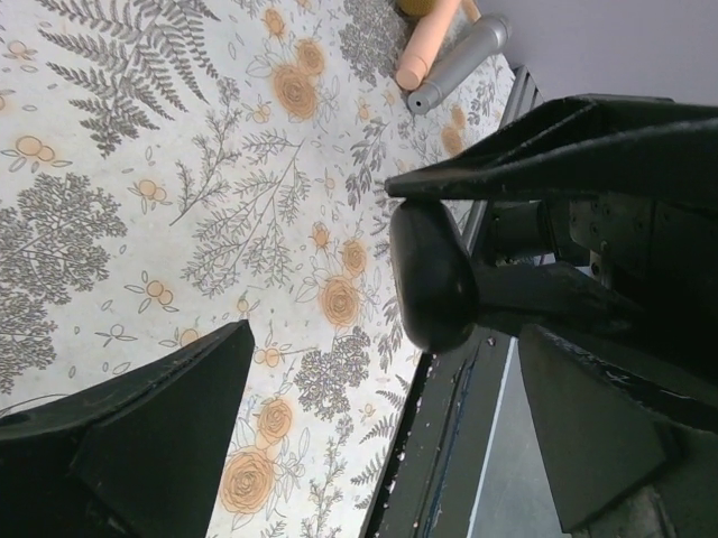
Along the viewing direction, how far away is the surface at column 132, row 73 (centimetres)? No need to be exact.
Approximately 30cm
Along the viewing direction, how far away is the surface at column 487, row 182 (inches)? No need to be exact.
Approximately 6in
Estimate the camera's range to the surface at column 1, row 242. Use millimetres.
Approximately 244mm
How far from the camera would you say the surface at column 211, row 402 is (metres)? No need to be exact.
Approximately 0.12m
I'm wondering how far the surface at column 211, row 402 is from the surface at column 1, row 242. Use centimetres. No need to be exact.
Approximately 19cm
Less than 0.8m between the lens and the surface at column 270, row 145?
Yes
